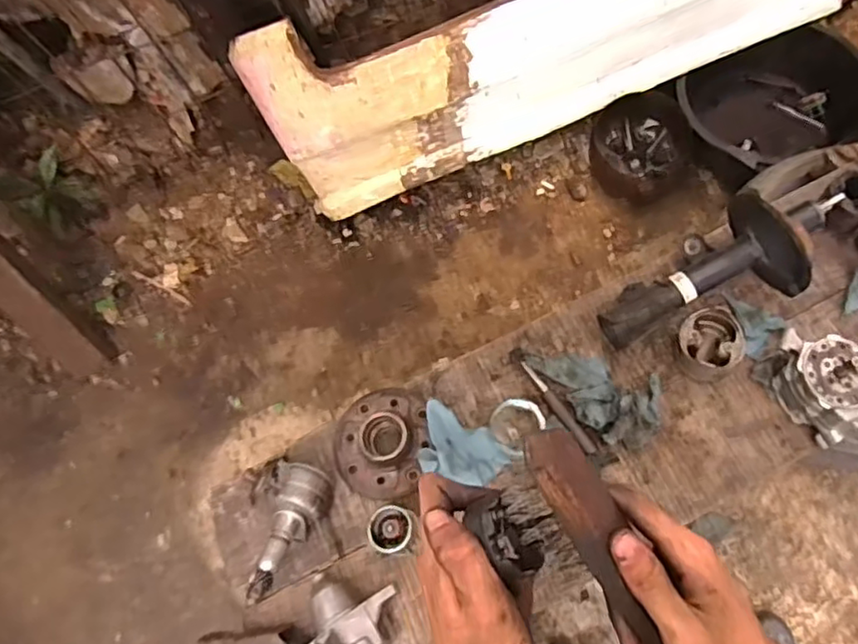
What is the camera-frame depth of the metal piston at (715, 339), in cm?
91.2
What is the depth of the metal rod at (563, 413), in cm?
88.7
